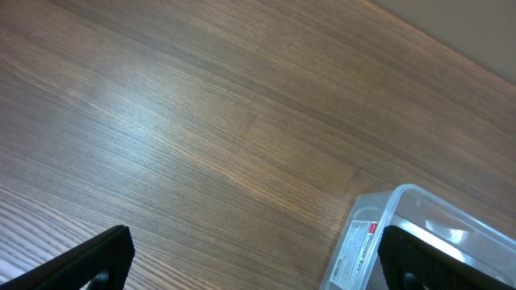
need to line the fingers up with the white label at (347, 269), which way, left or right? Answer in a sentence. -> To reach the white label at (347, 269), the hand has to go right.
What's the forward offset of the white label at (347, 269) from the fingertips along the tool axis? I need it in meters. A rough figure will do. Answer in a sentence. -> The axial distance from the jaws to the white label at (347, 269) is 0.13 m.
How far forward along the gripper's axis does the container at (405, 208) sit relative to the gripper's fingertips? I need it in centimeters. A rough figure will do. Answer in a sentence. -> To be level with the container at (405, 208), the gripper must still advance 23 cm.
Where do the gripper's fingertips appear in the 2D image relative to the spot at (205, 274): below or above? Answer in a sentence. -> In the 2D image, the gripper's fingertips are above the spot at (205, 274).
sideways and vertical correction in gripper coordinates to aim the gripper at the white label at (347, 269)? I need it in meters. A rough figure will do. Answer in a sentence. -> In the gripper's frame, pointing the fingers straight at the white label at (347, 269) calls for a shift of 0.10 m right and 0.18 m down.
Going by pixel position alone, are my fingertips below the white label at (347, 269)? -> No.
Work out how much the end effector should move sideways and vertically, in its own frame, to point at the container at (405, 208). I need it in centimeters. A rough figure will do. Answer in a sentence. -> In the gripper's own frame, pointing the fingers straight at the container at (405, 208) calls for a shift of 21 cm right and 17 cm down.
